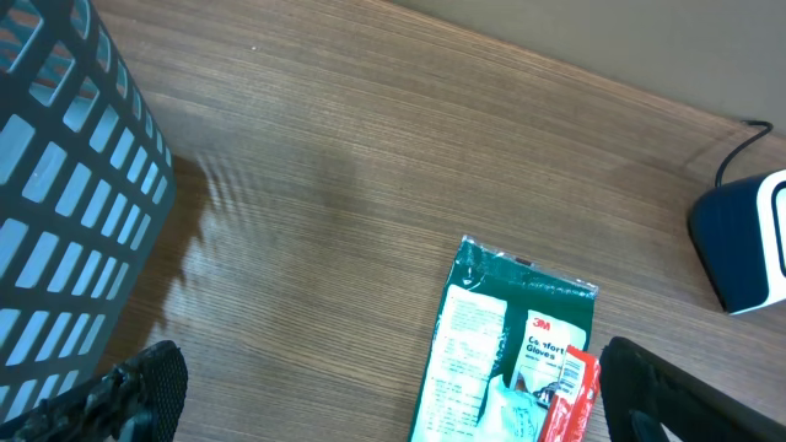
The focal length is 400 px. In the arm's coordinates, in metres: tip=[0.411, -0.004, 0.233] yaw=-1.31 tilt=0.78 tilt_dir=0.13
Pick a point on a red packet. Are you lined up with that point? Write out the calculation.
Red packet: pixel (571, 403)
Going straight down, the gripper lands at: (351, 355)
Error right in the image: about 0.183 m
Error up in the image: about -0.036 m
Image right, in the arm's axes = (cos(yaw), sin(yaw)) = (cos(-1.31), sin(-1.31)) = (0.258, -0.966)
Image up, in the arm's axes = (-sin(yaw), cos(yaw)) = (0.966, 0.258)
Move = error right * image right + error up * image up = 0.183 * (0.258, -0.966) + (-0.036) * (0.966, 0.258) = (0.012, -0.186) m
Target = tip + move = (0.411, -0.004) + (0.012, -0.186) = (0.423, -0.190) m
Length of the move = sqrt(0.012^2 + (-0.186)^2) = 0.186 m
Lined up (within 0.02 m)? 0.186 >= 0.02, so no
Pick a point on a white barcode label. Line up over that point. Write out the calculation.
White barcode label: pixel (571, 376)
Going straight down, the gripper lands at: (351, 355)
Error right in the image: about 0.185 m
Error up in the image: about -0.015 m
Image right, in the arm's axes = (cos(yaw), sin(yaw)) = (cos(-1.31), sin(-1.31)) = (0.258, -0.966)
Image up, in the arm's axes = (-sin(yaw), cos(yaw)) = (0.966, 0.258)
Move = error right * image right + error up * image up = 0.185 * (0.258, -0.966) + (-0.015) * (0.966, 0.258) = (0.033, -0.183) m
Target = tip + move = (0.411, -0.004) + (0.033, -0.183) = (0.444, -0.187) m
Length of the move = sqrt(0.033^2 + (-0.183)^2) = 0.186 m
Lined up to begin with (within 0.02 m)? 0.186 >= 0.02, so no
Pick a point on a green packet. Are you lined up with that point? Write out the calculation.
Green packet: pixel (513, 313)
Going straight down, the gripper lands at: (351, 355)
Error right in the image: about 0.137 m
Error up in the image: about 0.036 m
Image right, in the arm's axes = (cos(yaw), sin(yaw)) = (cos(-1.31), sin(-1.31)) = (0.258, -0.966)
Image up, in the arm's axes = (-sin(yaw), cos(yaw)) = (0.966, 0.258)
Move = error right * image right + error up * image up = 0.137 * (0.258, -0.966) + 0.036 * (0.966, 0.258) = (0.070, -0.123) m
Target = tip + move = (0.411, -0.004) + (0.070, -0.123) = (0.481, -0.127) m
Length of the move = sqrt(0.070^2 + (-0.123)^2) = 0.142 m
Lined up (within 0.02 m)? 0.142 >= 0.02, so no
